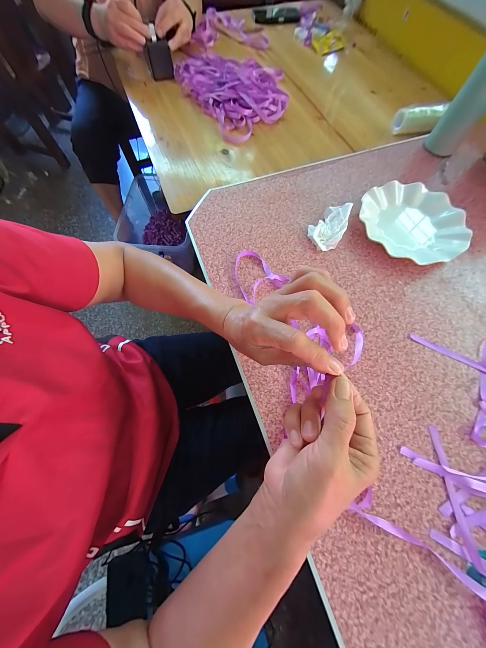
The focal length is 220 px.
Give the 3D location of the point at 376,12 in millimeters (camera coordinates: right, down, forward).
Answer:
(421, -983, 701)

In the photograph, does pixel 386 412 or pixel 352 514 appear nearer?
pixel 352 514

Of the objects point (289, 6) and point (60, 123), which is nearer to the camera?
point (289, 6)

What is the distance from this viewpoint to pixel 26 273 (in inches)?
8.46

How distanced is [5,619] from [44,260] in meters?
0.274

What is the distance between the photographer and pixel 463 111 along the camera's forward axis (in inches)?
16.80

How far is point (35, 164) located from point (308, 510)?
8.033 ft

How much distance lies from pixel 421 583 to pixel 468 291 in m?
0.406

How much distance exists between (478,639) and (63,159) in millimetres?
2305

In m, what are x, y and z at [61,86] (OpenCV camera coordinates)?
(-1.259, -1.648, 1.539)

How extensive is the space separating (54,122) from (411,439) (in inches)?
99.23

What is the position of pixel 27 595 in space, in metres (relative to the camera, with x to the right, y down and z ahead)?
(-0.151, 0.191, 0.156)

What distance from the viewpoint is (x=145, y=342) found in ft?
1.690

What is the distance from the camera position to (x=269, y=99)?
0.570 m

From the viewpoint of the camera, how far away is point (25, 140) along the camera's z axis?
139.7 centimetres

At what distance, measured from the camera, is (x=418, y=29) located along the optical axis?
0.659m

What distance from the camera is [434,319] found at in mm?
356

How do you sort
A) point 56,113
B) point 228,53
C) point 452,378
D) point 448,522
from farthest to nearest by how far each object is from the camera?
point 56,113 → point 228,53 → point 452,378 → point 448,522

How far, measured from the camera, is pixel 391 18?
0.676 meters

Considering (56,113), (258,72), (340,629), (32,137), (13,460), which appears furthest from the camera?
(56,113)

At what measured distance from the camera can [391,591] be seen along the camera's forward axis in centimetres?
24.0

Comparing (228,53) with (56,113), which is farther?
(56,113)

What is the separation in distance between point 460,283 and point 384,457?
1.045 ft
